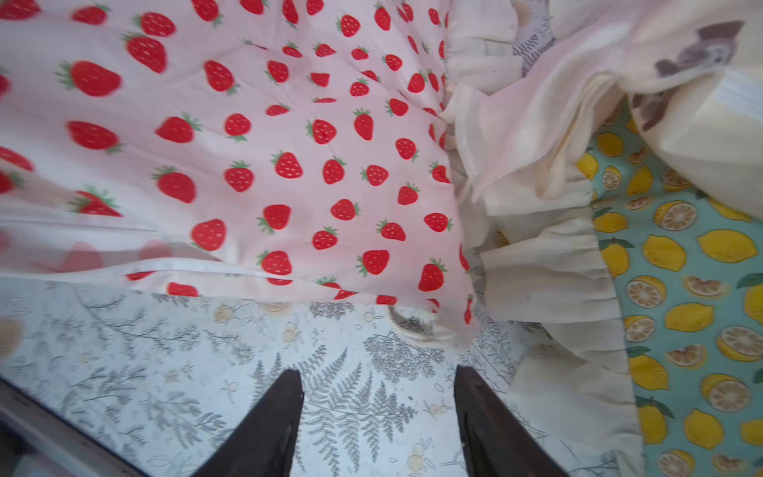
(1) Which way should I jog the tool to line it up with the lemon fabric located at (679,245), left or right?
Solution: Right, judging by the image.
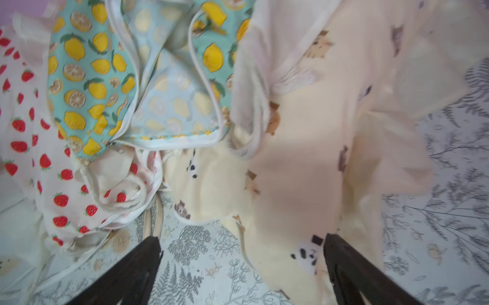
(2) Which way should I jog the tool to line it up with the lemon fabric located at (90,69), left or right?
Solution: Left, judging by the image.
